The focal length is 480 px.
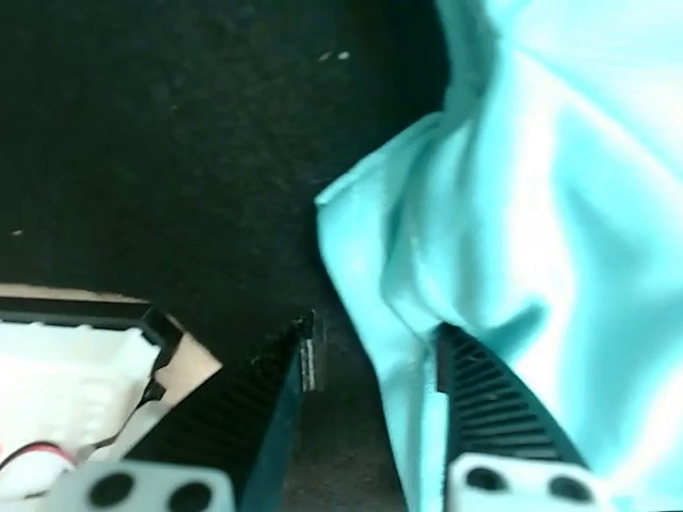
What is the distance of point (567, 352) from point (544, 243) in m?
0.032

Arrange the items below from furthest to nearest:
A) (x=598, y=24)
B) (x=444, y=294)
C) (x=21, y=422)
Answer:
(x=21, y=422), (x=444, y=294), (x=598, y=24)

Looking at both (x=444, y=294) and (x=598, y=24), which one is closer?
(x=598, y=24)

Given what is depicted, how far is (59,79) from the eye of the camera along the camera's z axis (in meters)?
0.112

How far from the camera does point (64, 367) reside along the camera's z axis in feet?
0.467

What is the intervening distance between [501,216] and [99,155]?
9.6 cm

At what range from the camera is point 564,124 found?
0.315ft

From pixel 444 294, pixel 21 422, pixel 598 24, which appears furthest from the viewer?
pixel 21 422

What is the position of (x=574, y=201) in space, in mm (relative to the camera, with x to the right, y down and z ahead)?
(51, -10, 103)

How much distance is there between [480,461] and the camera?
0.077m

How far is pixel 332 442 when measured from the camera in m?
0.166

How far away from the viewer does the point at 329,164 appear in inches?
4.58

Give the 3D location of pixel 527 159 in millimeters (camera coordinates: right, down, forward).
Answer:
(39, -18, 99)

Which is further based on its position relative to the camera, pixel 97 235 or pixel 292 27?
pixel 97 235

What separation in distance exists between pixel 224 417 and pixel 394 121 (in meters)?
0.072

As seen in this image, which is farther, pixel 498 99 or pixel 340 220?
pixel 340 220

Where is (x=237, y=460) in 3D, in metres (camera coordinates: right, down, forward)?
(-0.017, 0.036, 0.082)

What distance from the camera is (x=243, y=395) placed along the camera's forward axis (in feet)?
0.320

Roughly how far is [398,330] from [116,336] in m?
0.084

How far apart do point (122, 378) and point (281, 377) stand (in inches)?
2.55

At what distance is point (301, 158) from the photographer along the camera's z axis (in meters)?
0.115

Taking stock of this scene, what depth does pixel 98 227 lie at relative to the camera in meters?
0.133
